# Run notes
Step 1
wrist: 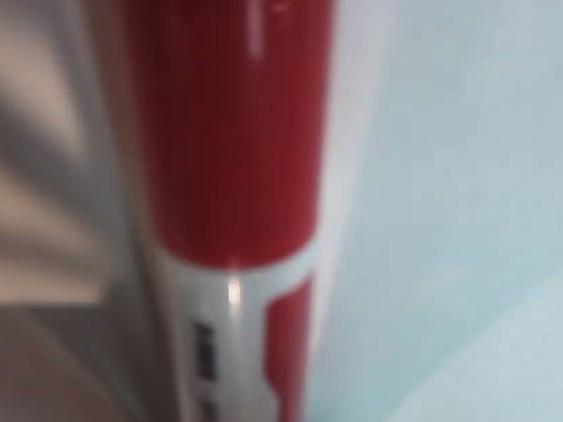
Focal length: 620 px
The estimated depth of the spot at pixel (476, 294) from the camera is 0.08 meters.
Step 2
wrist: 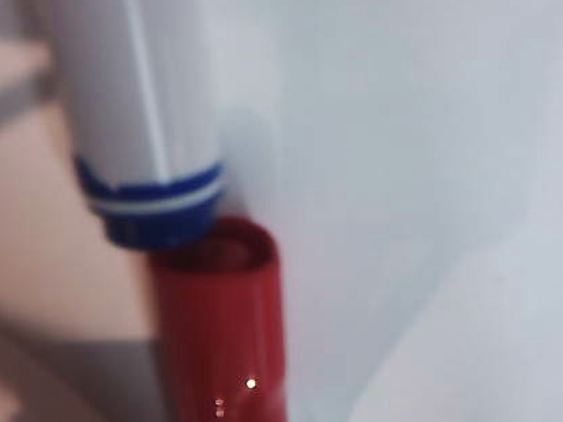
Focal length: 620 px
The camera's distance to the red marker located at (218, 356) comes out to 0.07 meters.
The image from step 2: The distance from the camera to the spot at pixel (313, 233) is 0.08 meters.
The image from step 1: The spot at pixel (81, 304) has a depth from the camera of 0.08 meters.
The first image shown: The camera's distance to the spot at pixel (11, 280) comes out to 0.08 meters.
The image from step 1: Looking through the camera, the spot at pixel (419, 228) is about 0.07 meters away.
